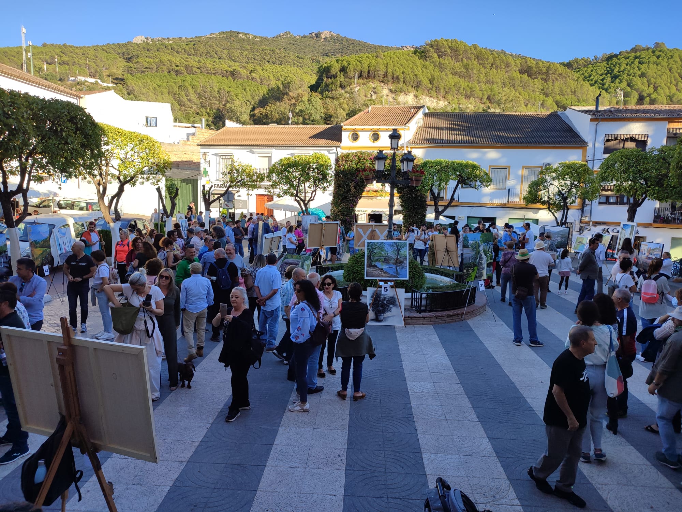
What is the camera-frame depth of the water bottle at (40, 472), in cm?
288.5
